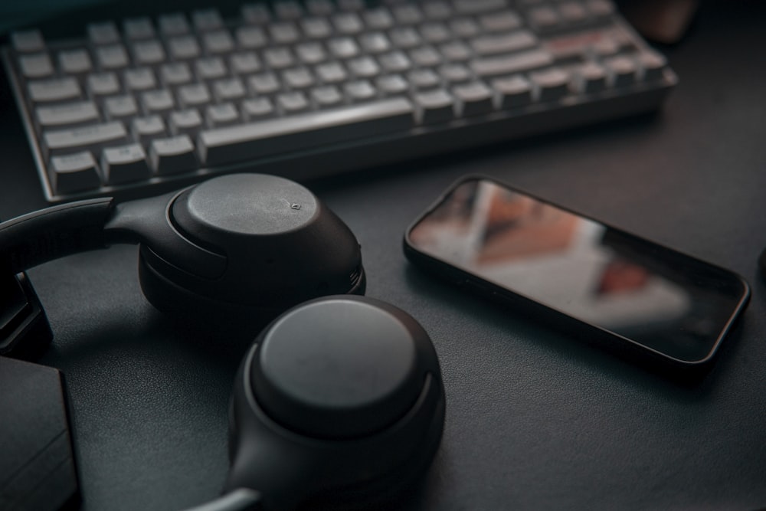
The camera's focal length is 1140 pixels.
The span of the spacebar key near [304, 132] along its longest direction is eleven centimetres.
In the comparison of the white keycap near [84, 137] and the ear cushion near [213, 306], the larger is the ear cushion.
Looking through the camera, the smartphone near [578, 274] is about fifty-three centimetres away.
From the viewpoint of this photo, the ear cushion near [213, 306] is forty-seven centimetres away.
